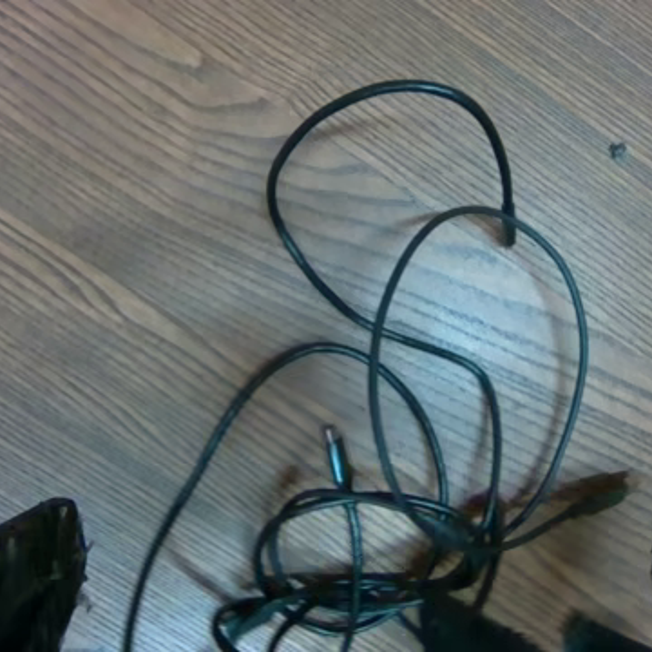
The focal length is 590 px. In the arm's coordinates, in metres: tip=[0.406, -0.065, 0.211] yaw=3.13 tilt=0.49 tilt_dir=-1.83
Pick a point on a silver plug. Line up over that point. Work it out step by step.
Silver plug: at (332, 450)
Going straight down, the gripper lands at: (323, 397)
Error right in the picture ~ 0.004 m
Error up in the picture ~ -0.027 m
Picture right, in the arm's axes = (cos(yaw), sin(yaw)) = (cos(3.13), sin(3.13)) = (-1.000, 0.012)
Picture up, in the arm's axes = (-sin(yaw), cos(yaw)) = (-0.012, -1.000)
Move = error right * picture right + error up * picture up = 0.004 * (-1.000, 0.012) + (-0.027) * (-0.012, -1.000) = (-0.004, 0.027) m
Target = tip + move = (0.406, -0.065) + (-0.004, 0.027) = (0.402, -0.038) m
Distance to move = sqrt((-0.004)**2 + 0.027**2) = 0.027 m
Lined up already (within 0.02 m)? 0.027 >= 0.02, so no
